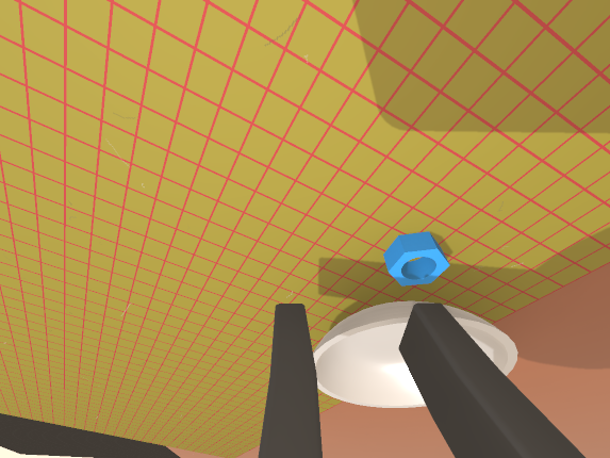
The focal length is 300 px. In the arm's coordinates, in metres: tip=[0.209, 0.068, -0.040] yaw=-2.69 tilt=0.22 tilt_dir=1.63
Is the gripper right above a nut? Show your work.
Nut: at (418, 266)
Spot straight below the gripper: (344, 265)
Offset right in the picture ≈ 0.025 m
Offset up in the picture ≈ 0.005 m
Picture right, in the arm's axes = (cos(yaw), sin(yaw)) = (cos(-2.69), sin(-2.69)) = (-0.900, -0.436)
Picture up, in the arm's axes = (-sin(yaw), cos(yaw)) = (0.436, -0.900)
Move = offset right * picture right + offset up * picture up = 0.025 * (-0.900, -0.436) + 0.005 * (0.436, -0.900) = (-0.020, -0.015) m
Goal = tip + move = (0.209, 0.068) + (-0.020, -0.015) = (0.189, 0.053) m
Distance to move = sqrt((-0.020)^2 + (-0.015)^2) = 0.025 m
Lined up (within 0.02 m)? 0.025 >= 0.02, so no
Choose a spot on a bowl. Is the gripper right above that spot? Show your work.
Bowl: at (379, 360)
Spot straight below the gripper: (344, 265)
Offset right in the picture ≈ 0.028 m
Offset up in the picture ≈ -0.060 m
Picture right, in the arm's axes = (cos(yaw), sin(yaw)) = (cos(-2.69), sin(-2.69)) = (-0.900, -0.436)
Picture up, in the arm's axes = (-sin(yaw), cos(yaw)) = (0.436, -0.900)
Move = offset right * picture right + offset up * picture up = 0.028 * (-0.900, -0.436) + (-0.060) * (0.436, -0.900) = (-0.051, 0.042) m
Goal = tip + move = (0.209, 0.068) + (-0.051, 0.042) = (0.158, 0.110) m
Distance to move = sqrt((-0.051)^2 + 0.042^2) = 0.066 m
Lined up (within 0.02 m)? 0.066 >= 0.02, so no
